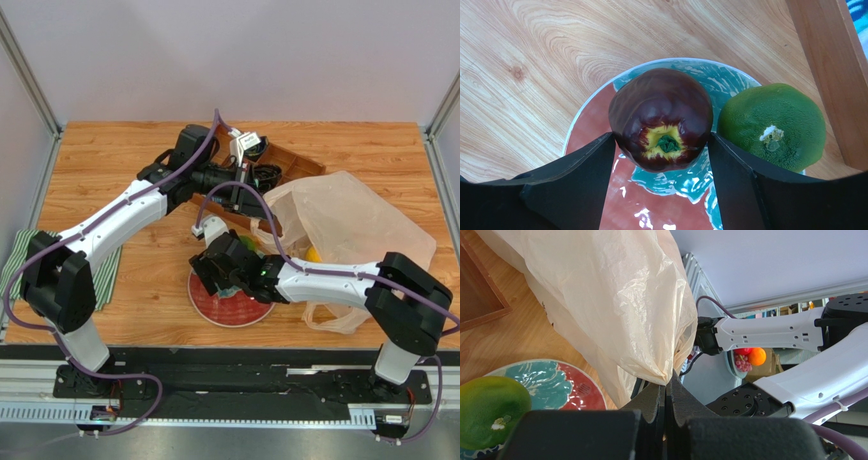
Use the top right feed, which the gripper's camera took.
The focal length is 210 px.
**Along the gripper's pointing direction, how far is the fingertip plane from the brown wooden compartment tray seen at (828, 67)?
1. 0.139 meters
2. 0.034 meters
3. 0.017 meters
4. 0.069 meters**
4. 0.069 meters

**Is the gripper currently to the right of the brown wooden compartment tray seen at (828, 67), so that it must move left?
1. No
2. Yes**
1. No

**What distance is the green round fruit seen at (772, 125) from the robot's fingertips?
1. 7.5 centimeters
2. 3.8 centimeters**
1. 7.5 centimeters

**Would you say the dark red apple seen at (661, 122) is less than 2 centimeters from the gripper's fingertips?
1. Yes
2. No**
2. No

